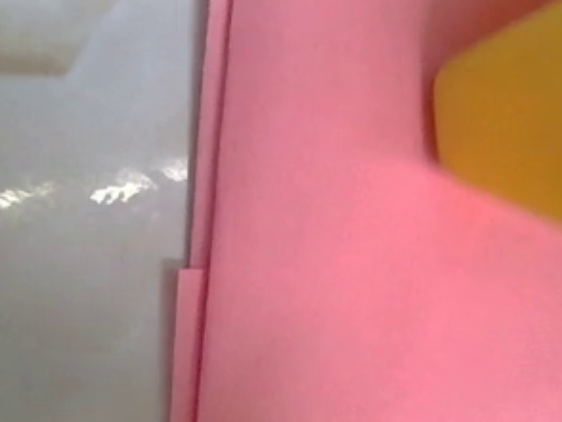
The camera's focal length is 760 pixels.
Question: Hey, which is nearer the camera, the point at 515,138 or the point at 541,302?
A: the point at 541,302
B: the point at 515,138
Answer: B

Question: Find the distance between the point at 515,138 and the paper near 402,279.
A: 4.1 centimetres
B: 1.4 centimetres
C: 7.0 centimetres
D: 2.4 centimetres
Answer: D

Question: How far is the point at 417,287 from where the picture was taken?
A: 9.9 centimetres
B: 16.8 centimetres
Answer: A

Question: What's the camera's distance to the paper near 402,279?
A: 17.3 centimetres
B: 9.8 centimetres
C: 53.9 centimetres
D: 30.5 centimetres
Answer: B

Question: How far into the scene is the point at 561,170, counting from the camera?
A: 15.4 centimetres
B: 30.2 centimetres
C: 7.8 centimetres
Answer: C

